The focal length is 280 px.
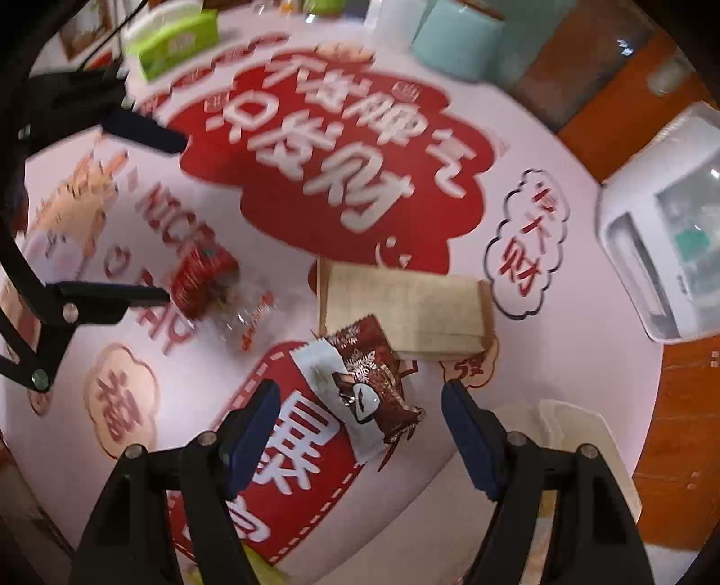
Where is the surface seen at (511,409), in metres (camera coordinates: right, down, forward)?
(0.103, 0.068, 0.159)

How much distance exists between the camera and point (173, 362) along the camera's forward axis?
0.15 m

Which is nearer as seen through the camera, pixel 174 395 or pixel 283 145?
pixel 174 395

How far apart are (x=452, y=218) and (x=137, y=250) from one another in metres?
0.26

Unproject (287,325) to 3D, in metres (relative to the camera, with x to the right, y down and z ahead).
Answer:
(-0.047, 0.010, 0.171)

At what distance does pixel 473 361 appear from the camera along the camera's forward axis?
0.19 metres

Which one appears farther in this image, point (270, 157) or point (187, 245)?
point (270, 157)

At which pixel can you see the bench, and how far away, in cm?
[562,149], 29.4 cm

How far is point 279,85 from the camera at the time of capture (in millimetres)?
216

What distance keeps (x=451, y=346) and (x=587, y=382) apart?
19.0 centimetres

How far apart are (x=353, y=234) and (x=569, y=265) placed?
23.5cm

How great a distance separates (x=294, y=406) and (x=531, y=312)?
206 millimetres

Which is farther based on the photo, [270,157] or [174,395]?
[270,157]

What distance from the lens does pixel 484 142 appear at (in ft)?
0.81

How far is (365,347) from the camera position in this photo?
0.519 ft

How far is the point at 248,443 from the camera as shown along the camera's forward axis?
77mm

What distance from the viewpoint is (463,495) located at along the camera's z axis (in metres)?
0.15

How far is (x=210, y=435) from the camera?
73 mm
